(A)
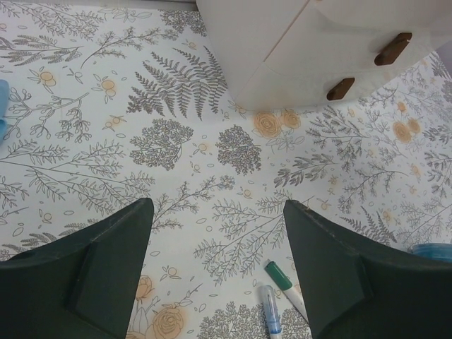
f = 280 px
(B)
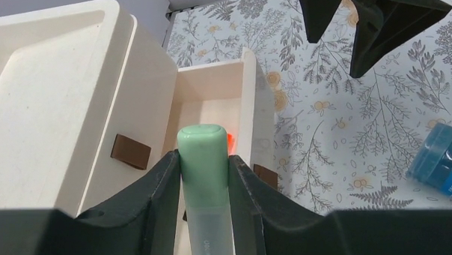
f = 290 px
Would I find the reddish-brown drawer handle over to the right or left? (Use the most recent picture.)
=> left
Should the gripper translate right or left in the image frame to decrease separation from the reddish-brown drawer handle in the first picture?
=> right
